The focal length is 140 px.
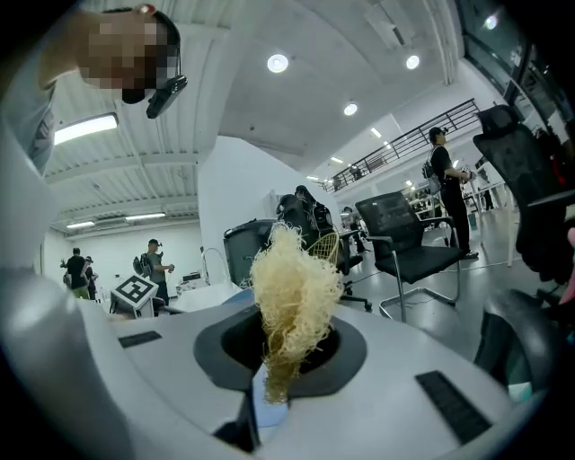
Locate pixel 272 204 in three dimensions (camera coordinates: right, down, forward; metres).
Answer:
(-0.286, -0.514, 2.767)

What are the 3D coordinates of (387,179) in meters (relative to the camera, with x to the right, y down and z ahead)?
(3.624, -1.794, 4.051)

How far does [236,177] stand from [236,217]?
0.904 metres

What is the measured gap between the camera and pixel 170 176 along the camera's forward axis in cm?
238.1

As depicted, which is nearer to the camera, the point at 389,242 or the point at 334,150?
the point at 389,242

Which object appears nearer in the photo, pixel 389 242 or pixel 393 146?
pixel 389 242

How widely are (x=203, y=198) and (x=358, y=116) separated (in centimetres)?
621.4

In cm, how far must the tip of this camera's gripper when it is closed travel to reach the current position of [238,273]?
143.1

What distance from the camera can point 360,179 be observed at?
4912 millimetres

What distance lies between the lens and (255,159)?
10.048 feet

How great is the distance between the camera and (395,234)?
89.8 cm

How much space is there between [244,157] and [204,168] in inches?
60.19

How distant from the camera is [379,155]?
4.323 m

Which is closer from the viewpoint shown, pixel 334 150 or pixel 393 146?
pixel 393 146

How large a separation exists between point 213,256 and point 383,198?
1.857m

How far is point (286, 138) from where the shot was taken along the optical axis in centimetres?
558.8

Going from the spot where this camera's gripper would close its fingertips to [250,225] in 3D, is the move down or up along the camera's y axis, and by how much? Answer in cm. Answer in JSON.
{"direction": "up", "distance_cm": 8.5}

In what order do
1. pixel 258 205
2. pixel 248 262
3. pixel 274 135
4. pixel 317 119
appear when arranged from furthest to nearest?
pixel 274 135
pixel 317 119
pixel 258 205
pixel 248 262

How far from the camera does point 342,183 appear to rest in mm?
5983

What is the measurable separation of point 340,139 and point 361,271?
223.13 inches

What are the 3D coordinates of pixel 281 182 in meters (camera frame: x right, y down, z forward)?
(-0.121, -1.157, 3.280)

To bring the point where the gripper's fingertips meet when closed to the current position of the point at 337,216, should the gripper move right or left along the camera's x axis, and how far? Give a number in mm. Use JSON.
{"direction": "right", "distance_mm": 1638}

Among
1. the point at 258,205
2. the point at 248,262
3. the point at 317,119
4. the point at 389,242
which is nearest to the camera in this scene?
the point at 389,242

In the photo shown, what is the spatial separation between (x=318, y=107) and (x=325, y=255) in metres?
5.844

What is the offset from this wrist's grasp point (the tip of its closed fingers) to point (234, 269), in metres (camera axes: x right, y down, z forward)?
(-0.566, 0.401, 1.317)

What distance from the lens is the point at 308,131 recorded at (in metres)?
5.253

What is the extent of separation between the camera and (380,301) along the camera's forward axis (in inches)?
40.52
